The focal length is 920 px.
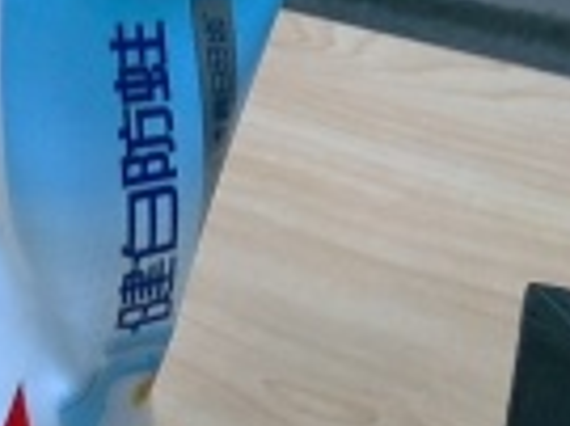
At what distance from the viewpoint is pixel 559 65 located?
1343mm

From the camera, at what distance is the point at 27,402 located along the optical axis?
0.456 ft

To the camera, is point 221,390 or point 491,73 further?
point 491,73

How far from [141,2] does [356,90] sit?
0.899 ft

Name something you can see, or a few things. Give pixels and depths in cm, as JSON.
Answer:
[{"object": "tube", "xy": [107, 263], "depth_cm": 13.2}]

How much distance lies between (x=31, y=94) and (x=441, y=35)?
132.7 cm

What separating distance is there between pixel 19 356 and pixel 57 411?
0.41 inches

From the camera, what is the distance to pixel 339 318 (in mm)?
311

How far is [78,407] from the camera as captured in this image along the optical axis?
0.450 feet

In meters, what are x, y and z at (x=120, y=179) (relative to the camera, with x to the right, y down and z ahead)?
(-0.024, -0.005, 0.129)

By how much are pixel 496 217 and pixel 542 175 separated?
29 mm

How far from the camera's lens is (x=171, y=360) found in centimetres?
29.9

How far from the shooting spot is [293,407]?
0.286 meters

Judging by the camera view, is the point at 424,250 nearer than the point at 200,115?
No

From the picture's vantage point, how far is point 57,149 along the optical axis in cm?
12.5

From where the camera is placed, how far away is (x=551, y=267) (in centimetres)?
32.7

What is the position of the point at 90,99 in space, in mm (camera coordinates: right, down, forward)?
(-27, -16, 125)
